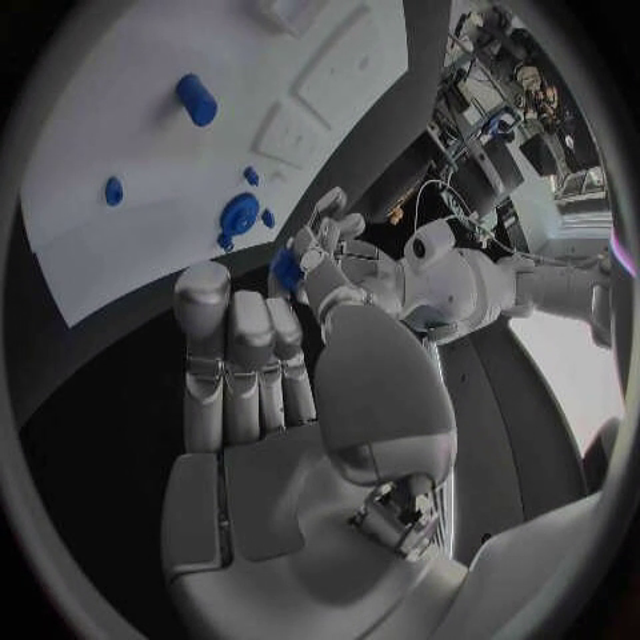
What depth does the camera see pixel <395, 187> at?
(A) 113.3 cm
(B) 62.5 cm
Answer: (A) 113.3 cm
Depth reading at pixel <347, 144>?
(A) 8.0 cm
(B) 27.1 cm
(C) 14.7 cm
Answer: (B) 27.1 cm
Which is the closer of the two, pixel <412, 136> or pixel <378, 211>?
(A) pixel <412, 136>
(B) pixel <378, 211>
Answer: (A) pixel <412, 136>
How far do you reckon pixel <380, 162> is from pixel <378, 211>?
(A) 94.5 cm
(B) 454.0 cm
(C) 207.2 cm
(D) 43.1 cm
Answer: (A) 94.5 cm
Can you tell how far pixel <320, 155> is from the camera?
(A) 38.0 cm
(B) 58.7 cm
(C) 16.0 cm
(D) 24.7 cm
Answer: (D) 24.7 cm
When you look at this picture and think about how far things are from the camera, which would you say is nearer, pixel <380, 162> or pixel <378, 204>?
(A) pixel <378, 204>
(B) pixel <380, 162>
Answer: (B) pixel <380, 162>
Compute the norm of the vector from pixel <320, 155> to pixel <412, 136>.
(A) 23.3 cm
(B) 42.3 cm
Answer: (B) 42.3 cm
